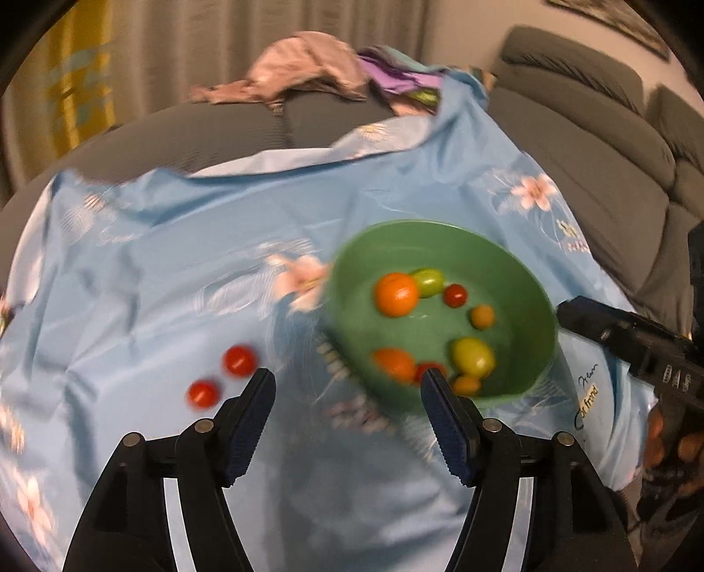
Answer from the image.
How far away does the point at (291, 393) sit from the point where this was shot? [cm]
21.6 centimetres
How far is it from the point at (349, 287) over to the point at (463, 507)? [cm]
21.1 centimetres
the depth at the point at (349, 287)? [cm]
25.7 centimetres
